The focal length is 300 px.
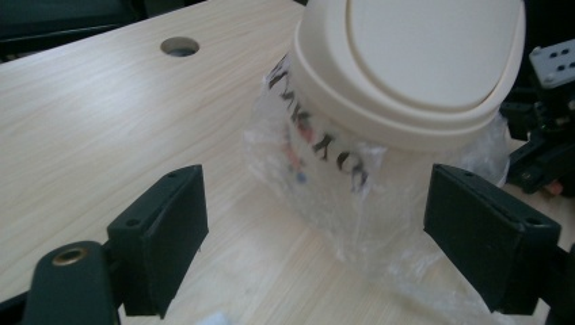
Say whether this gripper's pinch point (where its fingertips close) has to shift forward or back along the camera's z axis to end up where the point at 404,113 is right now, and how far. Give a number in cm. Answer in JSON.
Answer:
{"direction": "forward", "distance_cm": 3.3}

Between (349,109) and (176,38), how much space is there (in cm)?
34.6

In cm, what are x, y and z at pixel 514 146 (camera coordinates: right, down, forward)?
(25.6, -1.8, 33.0)

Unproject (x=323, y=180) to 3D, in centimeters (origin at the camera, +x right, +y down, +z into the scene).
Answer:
(2.4, 1.2, 19.5)

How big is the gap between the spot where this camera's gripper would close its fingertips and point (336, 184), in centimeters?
7.8

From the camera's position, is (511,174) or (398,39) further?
(511,174)

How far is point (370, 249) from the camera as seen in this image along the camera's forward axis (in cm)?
19.6

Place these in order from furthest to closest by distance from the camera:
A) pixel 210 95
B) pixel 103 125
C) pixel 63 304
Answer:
1. pixel 210 95
2. pixel 103 125
3. pixel 63 304

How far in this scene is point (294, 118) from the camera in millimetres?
194

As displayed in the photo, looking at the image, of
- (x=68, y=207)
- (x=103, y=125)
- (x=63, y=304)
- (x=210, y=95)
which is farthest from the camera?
(x=210, y=95)

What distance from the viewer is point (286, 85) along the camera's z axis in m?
0.20

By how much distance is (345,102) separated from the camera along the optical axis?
0.502 feet

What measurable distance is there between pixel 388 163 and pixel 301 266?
112mm

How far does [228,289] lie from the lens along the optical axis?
211 millimetres

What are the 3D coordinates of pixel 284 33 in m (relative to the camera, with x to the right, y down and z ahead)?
(-0.006, -0.201, 0.454)

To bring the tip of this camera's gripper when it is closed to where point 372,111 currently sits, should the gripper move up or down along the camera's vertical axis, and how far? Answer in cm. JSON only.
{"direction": "up", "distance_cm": 3.4}

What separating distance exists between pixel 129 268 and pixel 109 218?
19.7 centimetres

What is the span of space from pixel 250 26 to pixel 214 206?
318 millimetres

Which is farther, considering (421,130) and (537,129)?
(537,129)

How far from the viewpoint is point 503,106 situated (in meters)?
0.31

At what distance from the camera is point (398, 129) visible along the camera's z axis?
15.1cm

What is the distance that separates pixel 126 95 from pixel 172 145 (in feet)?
0.30

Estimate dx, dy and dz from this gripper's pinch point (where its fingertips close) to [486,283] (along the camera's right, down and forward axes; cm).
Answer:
(4.0, 2.3, -4.1)

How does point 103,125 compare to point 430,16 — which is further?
point 103,125

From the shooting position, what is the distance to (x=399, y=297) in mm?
224

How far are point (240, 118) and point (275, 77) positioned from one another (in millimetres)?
127

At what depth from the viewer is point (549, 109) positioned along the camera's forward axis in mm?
249
